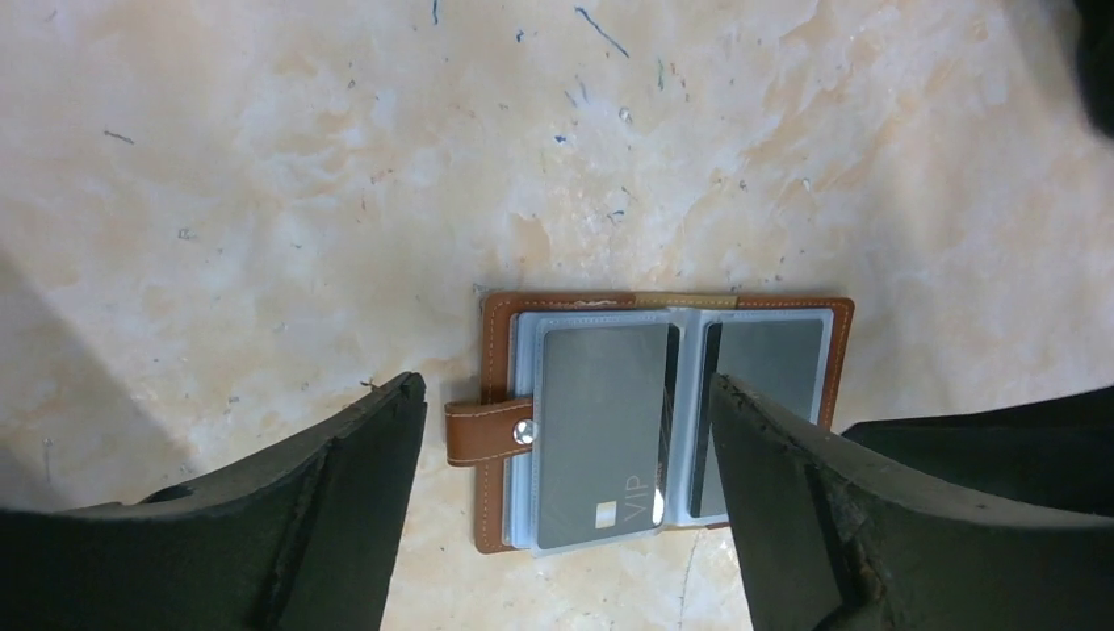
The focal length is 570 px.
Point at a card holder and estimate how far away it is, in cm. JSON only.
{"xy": [527, 479], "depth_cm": 21.2}
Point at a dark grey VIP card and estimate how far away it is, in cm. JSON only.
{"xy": [608, 367], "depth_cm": 20.9}
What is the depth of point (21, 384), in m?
0.169
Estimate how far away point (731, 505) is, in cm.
12.8
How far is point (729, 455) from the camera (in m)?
0.128
